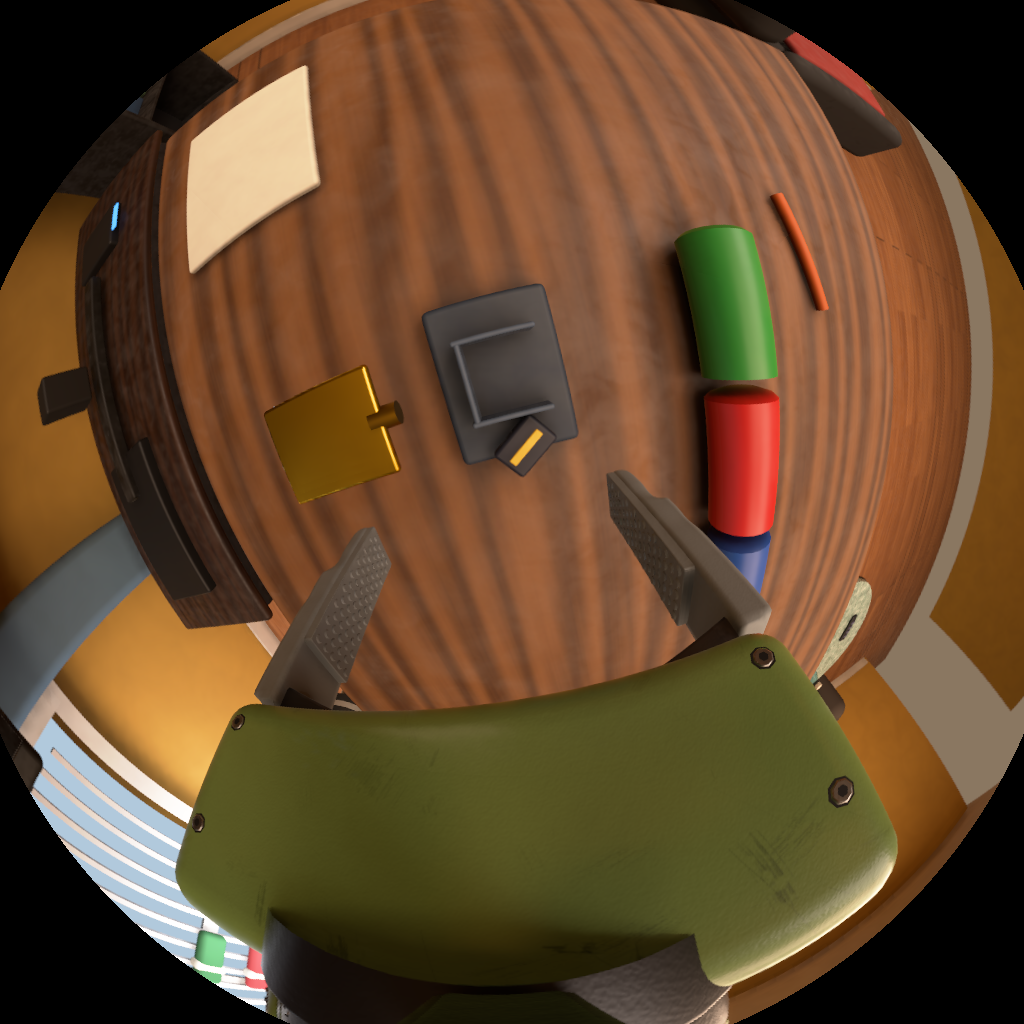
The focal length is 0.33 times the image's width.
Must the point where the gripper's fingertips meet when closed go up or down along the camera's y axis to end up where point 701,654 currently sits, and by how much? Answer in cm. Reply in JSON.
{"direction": "down", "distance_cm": 1.8}

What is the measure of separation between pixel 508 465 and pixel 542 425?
0.122 feet

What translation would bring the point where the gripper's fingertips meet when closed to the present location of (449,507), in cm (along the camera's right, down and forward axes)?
(-4.4, -0.8, 13.5)

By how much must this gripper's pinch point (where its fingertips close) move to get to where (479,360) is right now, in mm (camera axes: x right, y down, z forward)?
(-14, -110, 71)

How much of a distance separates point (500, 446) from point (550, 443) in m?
0.035

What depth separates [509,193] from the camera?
174 millimetres

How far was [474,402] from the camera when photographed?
209mm

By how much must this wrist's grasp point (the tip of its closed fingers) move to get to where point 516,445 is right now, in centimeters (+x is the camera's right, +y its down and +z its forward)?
(1.2, -5.1, 8.6)

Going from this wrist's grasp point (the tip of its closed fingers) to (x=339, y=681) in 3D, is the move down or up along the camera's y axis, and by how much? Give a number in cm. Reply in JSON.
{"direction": "down", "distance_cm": 5.1}

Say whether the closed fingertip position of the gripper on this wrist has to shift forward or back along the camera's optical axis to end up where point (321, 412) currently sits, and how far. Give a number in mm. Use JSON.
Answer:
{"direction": "back", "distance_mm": 30}

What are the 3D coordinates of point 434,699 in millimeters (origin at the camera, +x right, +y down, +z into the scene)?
(-104, 252, 396)

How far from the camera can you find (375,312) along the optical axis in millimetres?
211

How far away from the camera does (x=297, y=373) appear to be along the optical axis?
0.224m

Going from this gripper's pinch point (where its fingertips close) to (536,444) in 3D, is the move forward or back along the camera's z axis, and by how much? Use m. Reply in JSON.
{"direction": "forward", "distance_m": 0.086}

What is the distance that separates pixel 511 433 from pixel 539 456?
2.6 cm

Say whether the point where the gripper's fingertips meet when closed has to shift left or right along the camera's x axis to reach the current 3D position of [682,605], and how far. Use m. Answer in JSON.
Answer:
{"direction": "right", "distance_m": 0.056}

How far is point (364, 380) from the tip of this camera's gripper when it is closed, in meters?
0.079

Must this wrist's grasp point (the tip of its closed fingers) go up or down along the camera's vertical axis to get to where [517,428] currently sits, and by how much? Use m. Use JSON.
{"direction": "up", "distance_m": 0.062}

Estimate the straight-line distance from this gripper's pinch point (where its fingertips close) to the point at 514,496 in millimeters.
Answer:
136

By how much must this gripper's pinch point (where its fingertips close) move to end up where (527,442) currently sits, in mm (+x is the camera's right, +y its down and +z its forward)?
(20, -52, 83)
